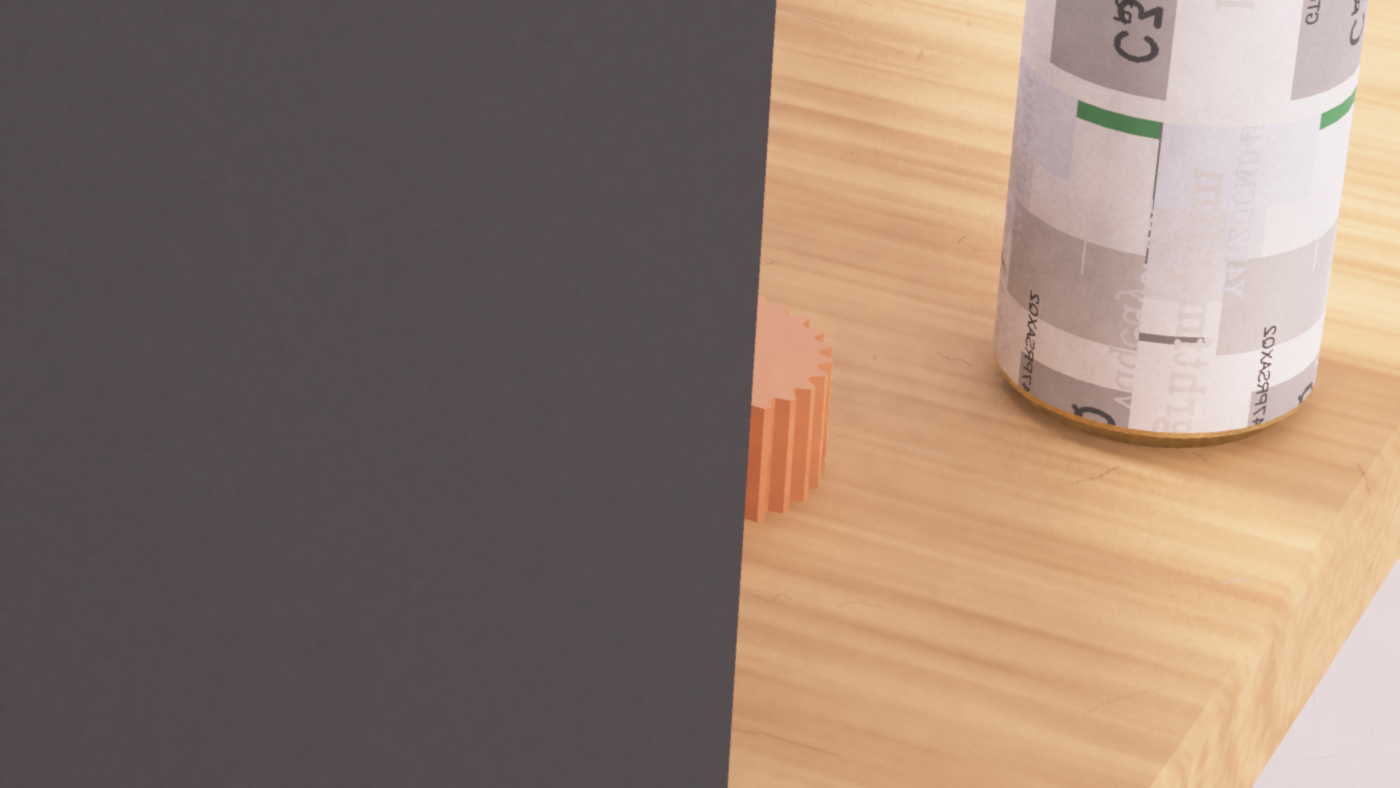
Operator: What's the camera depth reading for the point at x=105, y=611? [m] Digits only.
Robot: 0.347
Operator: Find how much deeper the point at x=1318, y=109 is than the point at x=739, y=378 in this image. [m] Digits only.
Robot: 0.228
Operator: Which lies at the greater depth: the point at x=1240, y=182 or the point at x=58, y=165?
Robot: point at x=1240, y=182
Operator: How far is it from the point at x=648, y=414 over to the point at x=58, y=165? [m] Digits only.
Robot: 0.059
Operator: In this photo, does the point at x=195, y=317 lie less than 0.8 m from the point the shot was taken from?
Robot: Yes
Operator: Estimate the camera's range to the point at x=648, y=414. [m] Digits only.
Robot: 0.345
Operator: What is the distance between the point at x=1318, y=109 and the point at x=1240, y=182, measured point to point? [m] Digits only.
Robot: 0.017
